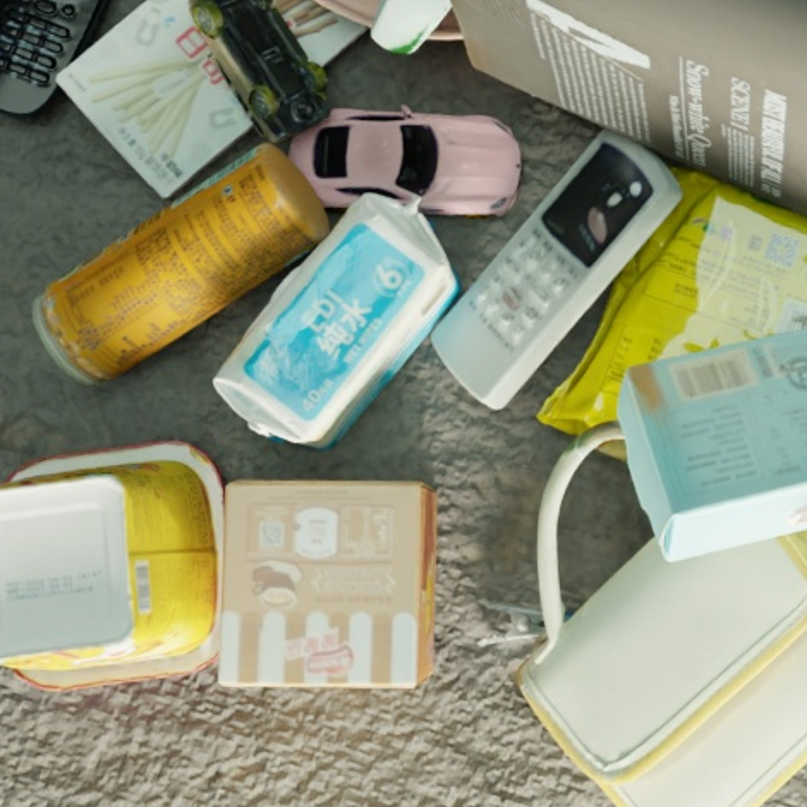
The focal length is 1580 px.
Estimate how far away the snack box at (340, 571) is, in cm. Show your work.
Edge pixels: (220, 583), (434, 583)
True size ≈ 10.4 cm
Size in pixels = 434 - 220 = 214 px
Distance = focal length * true size / size in pixels = 1580 * 10.4 / 214 = 76.8 cm
